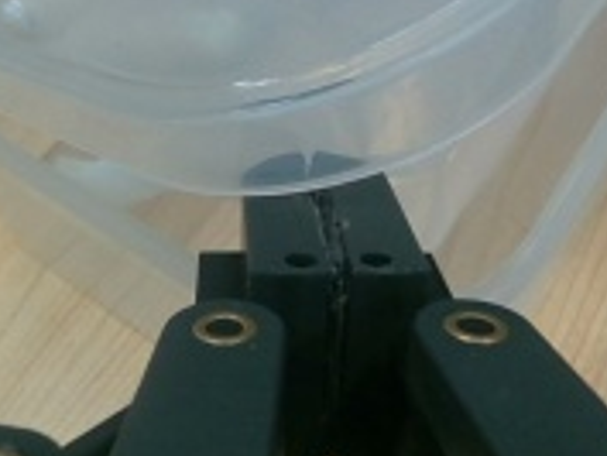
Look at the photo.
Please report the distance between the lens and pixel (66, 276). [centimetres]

~24.2 cm

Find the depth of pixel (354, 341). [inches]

~3.5 in

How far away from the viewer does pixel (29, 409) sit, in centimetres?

~22.2 cm

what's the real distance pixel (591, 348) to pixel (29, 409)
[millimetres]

~166 mm

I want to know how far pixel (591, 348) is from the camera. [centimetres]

~21.5 cm

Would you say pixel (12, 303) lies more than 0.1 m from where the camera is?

yes

